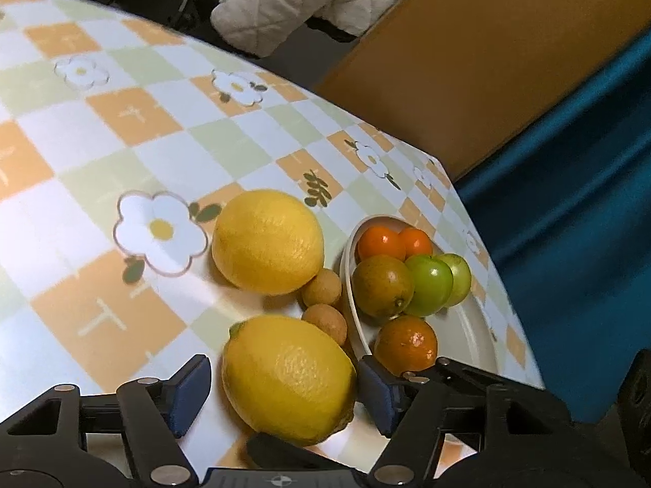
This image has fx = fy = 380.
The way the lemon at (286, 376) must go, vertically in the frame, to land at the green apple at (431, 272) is up.
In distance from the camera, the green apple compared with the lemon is farther.
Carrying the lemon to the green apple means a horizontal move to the right in the frame.
